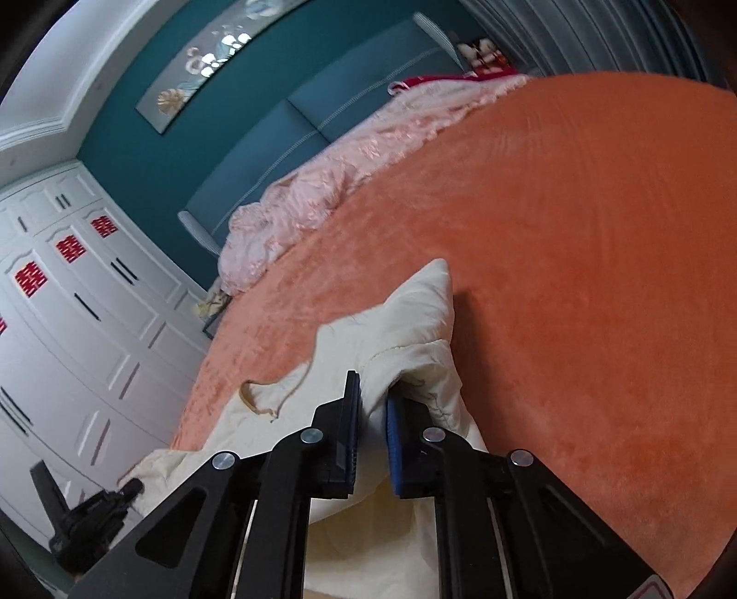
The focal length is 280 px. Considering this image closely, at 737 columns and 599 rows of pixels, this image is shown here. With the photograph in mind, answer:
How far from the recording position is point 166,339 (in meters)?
1.421

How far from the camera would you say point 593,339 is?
6.01 inches

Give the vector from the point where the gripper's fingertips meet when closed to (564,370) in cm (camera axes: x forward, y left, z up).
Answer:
(2.8, -12.8, -0.4)

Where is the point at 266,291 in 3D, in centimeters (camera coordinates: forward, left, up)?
(89.9, 34.4, 5.9)

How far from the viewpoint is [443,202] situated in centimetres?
45.6

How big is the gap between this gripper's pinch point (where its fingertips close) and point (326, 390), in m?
0.175

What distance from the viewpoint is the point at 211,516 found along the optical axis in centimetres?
4.5

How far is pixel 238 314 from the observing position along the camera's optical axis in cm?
99.5

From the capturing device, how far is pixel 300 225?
105.1 cm

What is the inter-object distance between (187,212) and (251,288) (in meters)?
0.890

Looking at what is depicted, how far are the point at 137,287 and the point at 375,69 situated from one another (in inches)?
76.07

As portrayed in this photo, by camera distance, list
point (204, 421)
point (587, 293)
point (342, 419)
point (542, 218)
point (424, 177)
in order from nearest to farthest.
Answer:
1. point (342, 419)
2. point (587, 293)
3. point (542, 218)
4. point (204, 421)
5. point (424, 177)

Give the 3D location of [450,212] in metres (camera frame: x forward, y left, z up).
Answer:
(0.415, -0.123, 0.151)

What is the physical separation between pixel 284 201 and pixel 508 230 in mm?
1086

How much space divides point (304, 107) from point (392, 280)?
143.4 cm

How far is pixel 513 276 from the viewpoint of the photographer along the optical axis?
0.805ft

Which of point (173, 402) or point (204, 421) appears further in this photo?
point (173, 402)

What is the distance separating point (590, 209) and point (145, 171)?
230.4 cm

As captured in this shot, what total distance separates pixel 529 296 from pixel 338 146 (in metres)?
1.148

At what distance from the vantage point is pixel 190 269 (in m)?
1.792

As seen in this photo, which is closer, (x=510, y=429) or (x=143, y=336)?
(x=510, y=429)

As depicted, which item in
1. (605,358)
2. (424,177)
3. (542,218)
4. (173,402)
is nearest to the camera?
(605,358)

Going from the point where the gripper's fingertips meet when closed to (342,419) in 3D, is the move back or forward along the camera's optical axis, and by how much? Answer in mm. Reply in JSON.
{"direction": "back", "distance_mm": 37}

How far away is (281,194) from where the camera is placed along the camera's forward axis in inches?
47.34

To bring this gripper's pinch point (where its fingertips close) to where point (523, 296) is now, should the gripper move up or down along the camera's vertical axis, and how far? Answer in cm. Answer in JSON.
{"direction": "up", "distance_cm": 4.8}

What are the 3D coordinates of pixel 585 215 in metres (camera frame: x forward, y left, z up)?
(0.220, -0.220, 0.097)

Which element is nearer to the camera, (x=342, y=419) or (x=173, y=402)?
(x=342, y=419)
